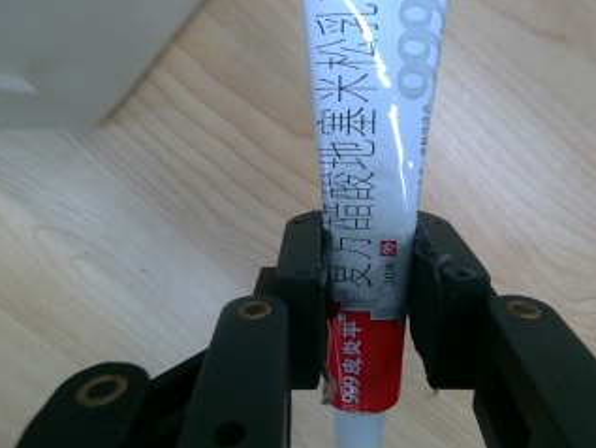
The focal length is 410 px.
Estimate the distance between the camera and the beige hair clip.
No beige hair clip in view

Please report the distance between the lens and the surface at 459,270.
3.0 in

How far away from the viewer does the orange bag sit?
No orange bag visible

